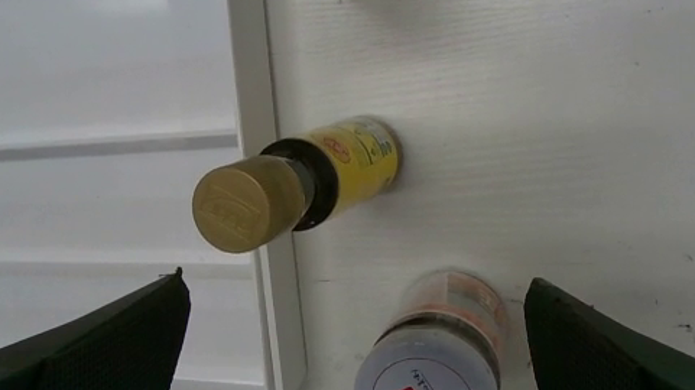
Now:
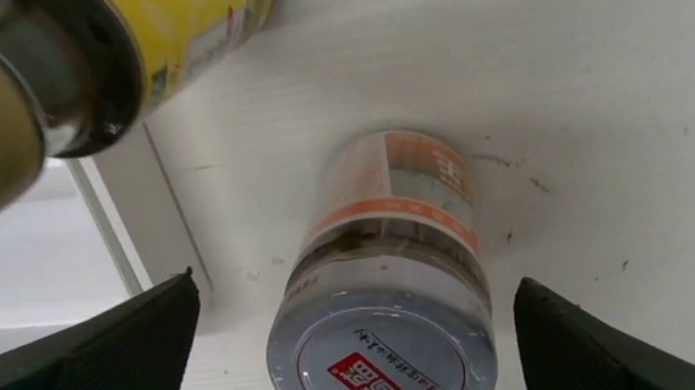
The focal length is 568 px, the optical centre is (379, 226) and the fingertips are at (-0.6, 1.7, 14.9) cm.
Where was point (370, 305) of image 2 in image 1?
[423, 355]
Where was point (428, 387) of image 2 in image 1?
out of view
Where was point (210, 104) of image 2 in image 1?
[339, 239]
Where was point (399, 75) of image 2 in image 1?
[463, 237]
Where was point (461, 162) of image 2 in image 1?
[497, 300]
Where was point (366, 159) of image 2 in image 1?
[434, 285]
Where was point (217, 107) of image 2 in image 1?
[343, 241]
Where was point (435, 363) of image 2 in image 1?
out of view
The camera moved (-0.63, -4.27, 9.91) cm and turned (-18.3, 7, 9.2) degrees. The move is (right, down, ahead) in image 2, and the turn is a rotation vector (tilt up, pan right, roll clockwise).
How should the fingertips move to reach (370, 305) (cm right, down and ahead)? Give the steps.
In image 1: (423, 355)
Lens distortion: small
Without the rotation = (423, 355) rotated by (18.3, -7, -9.2) degrees = (358, 169)
Disparity in y = 169 - 305 = -136 px
Pixels from centre = 169 - 226 = -57 px
Depth = (focal length * move down - pixels from centre * move ahead) / disparity = (568 * (-4.27) - (-57) * 9.91) / (-136) = (-2425.36 - (-564.87)) / (-136) = -1860.49 / (-136) = 13.7 cm
Right of the camera = (x - centre x) * depth / focal length = (370 - 379) * 13.7 / 568 = -0.2 cm
Down from the camera = (y - centre y) * depth / focal length = (305 - 226) * 13.7 / 568 = 1.9 cm
Offset = (right, down, depth) - fingertips = (-0.2, 1.9, 13.7) - (-0.6, 1.7, 14.9) = (0.4, 0.2, -1.2) cm
Is that point where the fingertips would close? yes
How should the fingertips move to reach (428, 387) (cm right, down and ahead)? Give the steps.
In image 1: out of view, so can't triangulate
Depth ~ 14.8 cm
Right of the camera = (x - centre x) * depth / focal length = (428 - 379) * 14.8 / 568 = 1.3 cm
Down from the camera = (y - centre y) * depth / focal length = (387 - 226) * 14.8 / 568 = 4.2 cm
Offset = (right, down, depth) - fingertips = (1.3, 4.2, 14.8) - (-0.6, 1.7, 14.9) = (1.9, 2.5, -0.1) cm
Is that point where the fingertips would close? maybe
